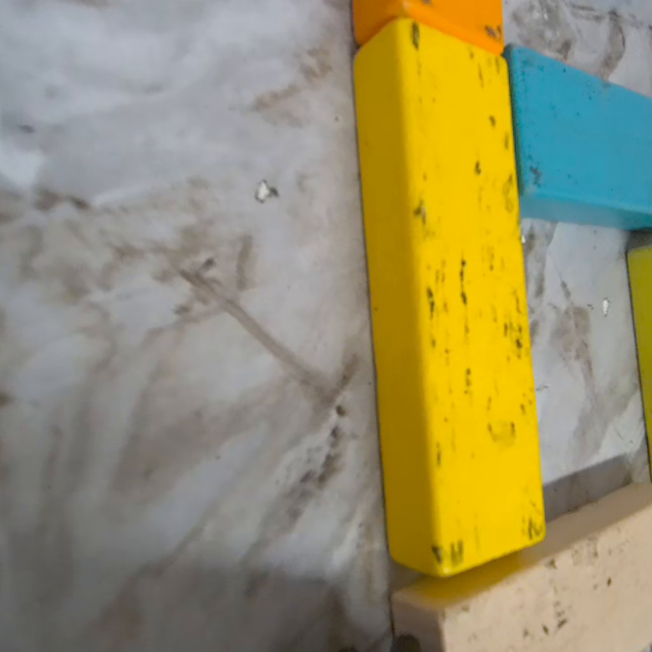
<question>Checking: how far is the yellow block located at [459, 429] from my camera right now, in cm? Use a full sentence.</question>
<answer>The estimated depth of the yellow block located at [459, 429] from the camera is 9.8 cm.</answer>
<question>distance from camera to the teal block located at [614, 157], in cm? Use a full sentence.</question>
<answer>The estimated depth of the teal block located at [614, 157] from the camera is 13.5 cm.</answer>
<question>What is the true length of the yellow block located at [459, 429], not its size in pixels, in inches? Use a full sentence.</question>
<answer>Measured end to end, the yellow block located at [459, 429] is approximately 3.5 in.</answer>
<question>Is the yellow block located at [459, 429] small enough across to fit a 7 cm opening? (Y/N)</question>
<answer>Y</answer>
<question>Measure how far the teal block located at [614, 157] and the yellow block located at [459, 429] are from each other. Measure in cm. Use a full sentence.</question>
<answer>The teal block located at [614, 157] and the yellow block located at [459, 429] are 8.0 cm apart.</answer>
